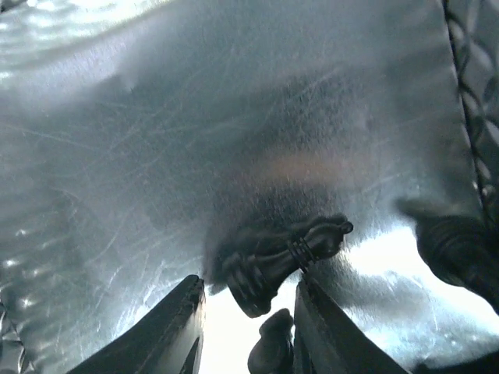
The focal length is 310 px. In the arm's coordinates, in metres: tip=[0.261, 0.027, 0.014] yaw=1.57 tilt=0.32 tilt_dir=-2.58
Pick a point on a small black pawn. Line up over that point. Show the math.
Small black pawn: at (255, 274)
Going straight down, the gripper lands at: (253, 289)
Gap right in the picture ≈ 0.001 m
Gap up in the picture ≈ 0.007 m
Picture right, in the arm's axes = (cos(yaw), sin(yaw)) = (cos(1.57), sin(1.57)) = (0.001, 1.000)
Picture up, in the arm's axes = (-sin(yaw), cos(yaw)) = (-1.000, 0.001)
Move = gap right × picture right + gap up × picture up = 0.001 × (0.001, 1.000) + 0.007 × (-1.000, 0.001) = (-0.007, 0.001) m
New position = tip + move = (0.261, 0.027) + (-0.007, 0.001) = (0.254, 0.028) m
Length of the move = √((-0.007)² + 0.001²) = 0.007 m
Lined up before moving (within 0.02 m)? 0.007 < 0.02, so yes
